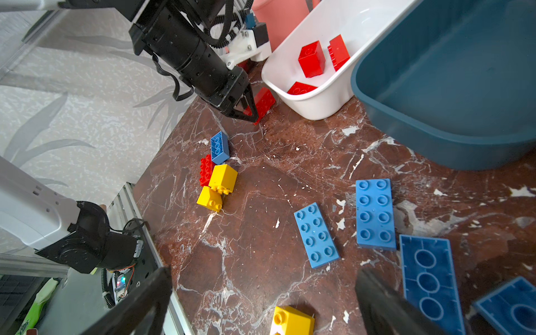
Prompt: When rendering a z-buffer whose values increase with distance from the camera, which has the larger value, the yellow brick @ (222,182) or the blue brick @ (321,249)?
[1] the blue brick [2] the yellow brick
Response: [2]

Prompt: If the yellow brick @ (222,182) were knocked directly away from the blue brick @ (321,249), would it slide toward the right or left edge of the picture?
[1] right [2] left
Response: [2]

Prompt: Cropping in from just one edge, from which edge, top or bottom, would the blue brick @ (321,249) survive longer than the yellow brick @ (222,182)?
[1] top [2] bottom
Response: [1]

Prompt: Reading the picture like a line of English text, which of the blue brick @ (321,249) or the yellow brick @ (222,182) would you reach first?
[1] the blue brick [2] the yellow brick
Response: [2]

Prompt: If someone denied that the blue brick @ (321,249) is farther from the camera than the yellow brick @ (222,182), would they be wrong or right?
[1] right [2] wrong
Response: [1]

